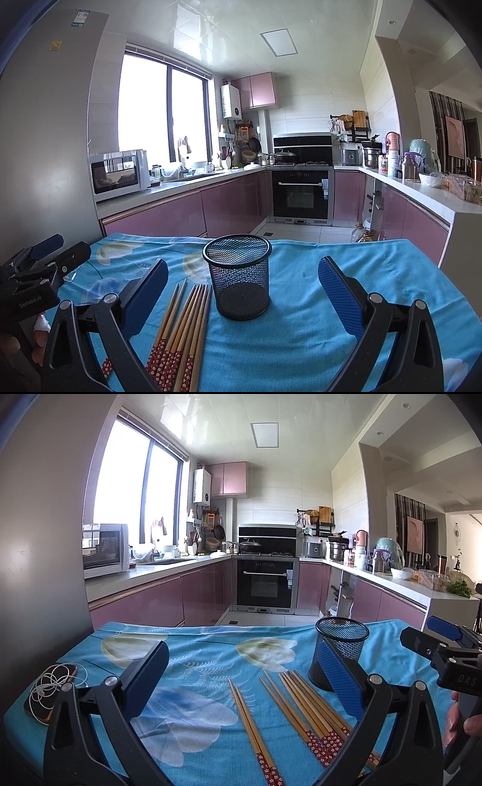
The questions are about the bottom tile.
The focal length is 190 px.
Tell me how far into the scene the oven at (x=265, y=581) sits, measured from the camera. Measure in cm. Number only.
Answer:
243.8
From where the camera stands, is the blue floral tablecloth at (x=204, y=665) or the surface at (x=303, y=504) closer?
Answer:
blue floral tablecloth at (x=204, y=665)
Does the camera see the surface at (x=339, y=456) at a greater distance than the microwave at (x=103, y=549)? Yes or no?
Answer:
Yes.
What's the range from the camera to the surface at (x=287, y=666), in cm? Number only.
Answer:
30.5
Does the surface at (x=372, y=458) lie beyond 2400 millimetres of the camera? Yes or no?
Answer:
No.
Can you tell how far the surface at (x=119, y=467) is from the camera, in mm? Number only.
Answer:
1071
